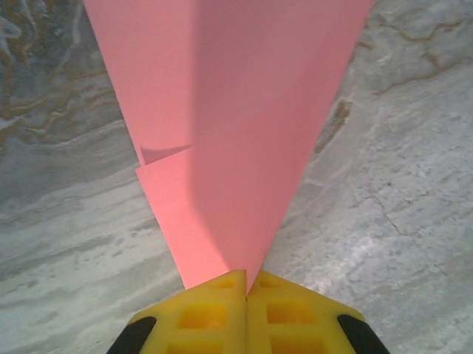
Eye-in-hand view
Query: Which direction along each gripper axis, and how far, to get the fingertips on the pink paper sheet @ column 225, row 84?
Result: left by 0.3 in, up by 2.2 in and forward by 1.6 in
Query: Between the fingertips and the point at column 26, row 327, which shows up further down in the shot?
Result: the point at column 26, row 327
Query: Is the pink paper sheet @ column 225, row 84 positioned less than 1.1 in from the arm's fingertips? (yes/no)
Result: no
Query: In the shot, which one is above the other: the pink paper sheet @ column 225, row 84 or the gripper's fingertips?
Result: the pink paper sheet @ column 225, row 84
